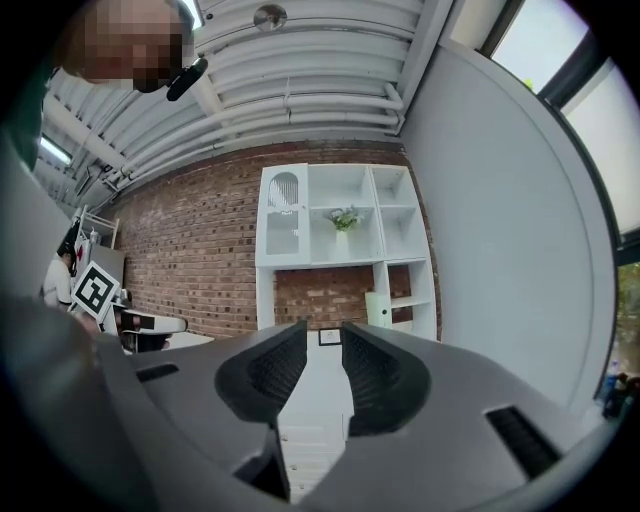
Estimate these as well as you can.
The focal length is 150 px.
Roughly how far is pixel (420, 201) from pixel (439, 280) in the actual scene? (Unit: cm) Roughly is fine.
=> 74 cm or so.
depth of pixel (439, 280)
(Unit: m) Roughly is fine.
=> Close to 1.08 m.
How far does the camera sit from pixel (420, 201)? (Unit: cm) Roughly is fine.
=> 125 cm or so.
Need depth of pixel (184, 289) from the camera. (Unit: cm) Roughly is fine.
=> It's about 111 cm away.
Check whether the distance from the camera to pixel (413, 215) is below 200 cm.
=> Yes
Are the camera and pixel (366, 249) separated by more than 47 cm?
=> Yes
